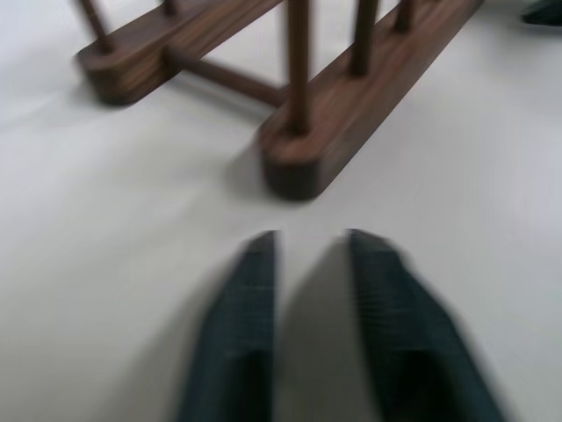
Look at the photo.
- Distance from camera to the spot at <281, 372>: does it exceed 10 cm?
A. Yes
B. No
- B
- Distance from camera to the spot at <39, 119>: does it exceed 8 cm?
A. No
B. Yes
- B
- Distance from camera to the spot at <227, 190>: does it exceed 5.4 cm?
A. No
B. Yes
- B
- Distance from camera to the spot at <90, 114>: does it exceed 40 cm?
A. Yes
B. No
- B
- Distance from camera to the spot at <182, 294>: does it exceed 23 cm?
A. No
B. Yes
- A
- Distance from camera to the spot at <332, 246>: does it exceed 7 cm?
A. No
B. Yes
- B
